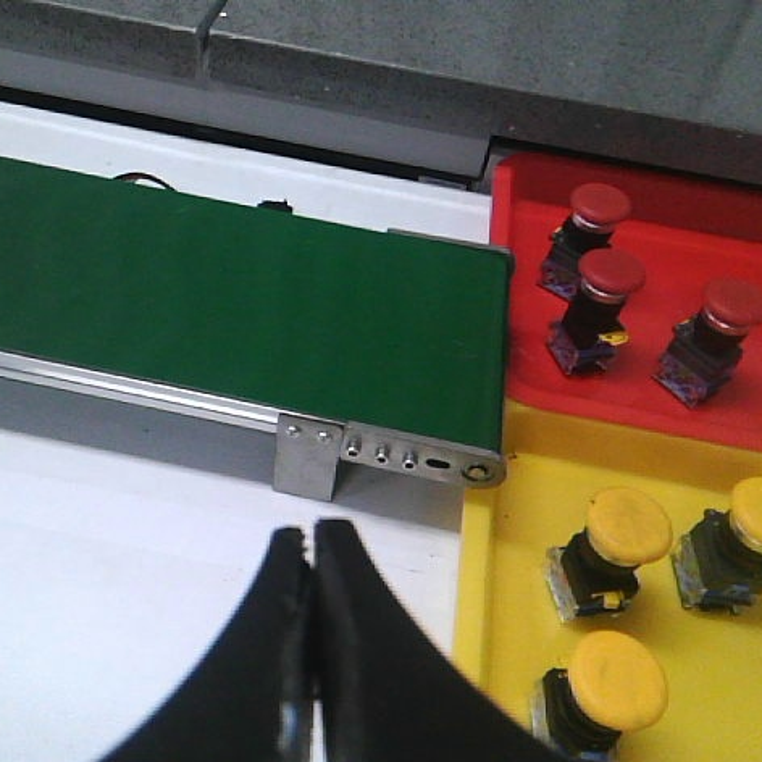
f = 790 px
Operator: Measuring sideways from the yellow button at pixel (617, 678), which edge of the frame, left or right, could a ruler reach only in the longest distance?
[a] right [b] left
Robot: [b]
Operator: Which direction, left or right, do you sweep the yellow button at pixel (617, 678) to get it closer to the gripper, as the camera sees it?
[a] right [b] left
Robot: [b]
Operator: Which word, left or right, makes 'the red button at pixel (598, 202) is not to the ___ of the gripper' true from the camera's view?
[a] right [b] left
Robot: [b]
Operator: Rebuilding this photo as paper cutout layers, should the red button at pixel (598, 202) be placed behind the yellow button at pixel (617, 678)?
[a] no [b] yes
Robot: [b]
